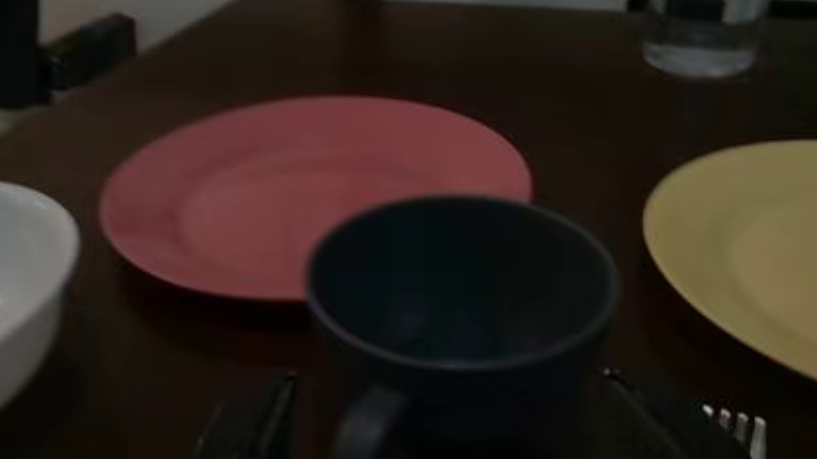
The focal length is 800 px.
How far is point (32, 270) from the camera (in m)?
0.321
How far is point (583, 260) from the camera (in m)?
0.251
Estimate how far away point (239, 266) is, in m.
0.370
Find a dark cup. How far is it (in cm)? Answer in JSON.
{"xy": [460, 307], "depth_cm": 28.1}
